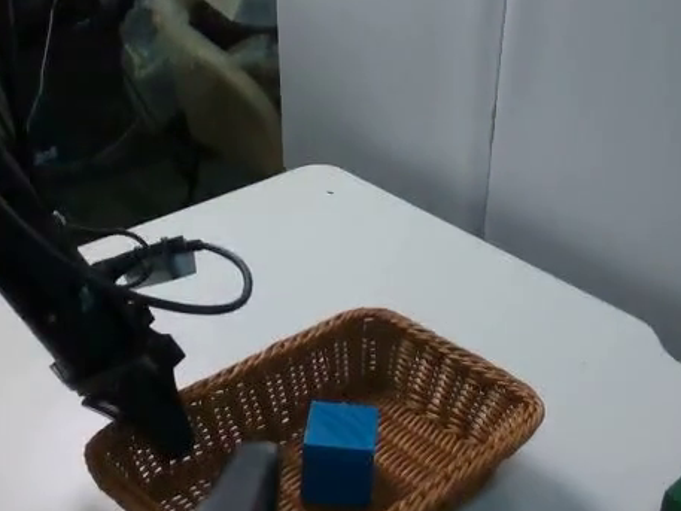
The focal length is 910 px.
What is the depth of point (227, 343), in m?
0.85
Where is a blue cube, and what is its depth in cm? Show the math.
Location: (340, 438)
Opposite edges: (334, 504), (343, 404)
Apparent span = sqrt((343 - 334)^2 + (504 - 404)^2) = 100 px
Real span ≈ 7.2 cm
Distance from the camera = focal length * real span / apparent span = 910 * 7.2 / 100 = 65.5 cm
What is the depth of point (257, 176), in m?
2.20
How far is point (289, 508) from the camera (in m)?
0.66
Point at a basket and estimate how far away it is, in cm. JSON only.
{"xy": [456, 416], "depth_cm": 72.4}
